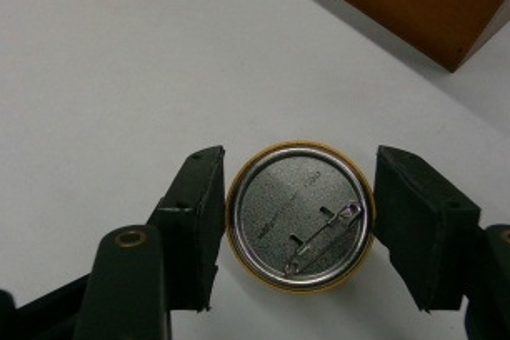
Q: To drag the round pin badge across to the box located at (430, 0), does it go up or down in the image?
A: Up
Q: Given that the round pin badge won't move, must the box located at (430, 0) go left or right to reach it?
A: Left
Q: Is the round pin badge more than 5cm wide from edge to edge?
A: No
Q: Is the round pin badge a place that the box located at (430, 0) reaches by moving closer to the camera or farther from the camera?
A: Closer
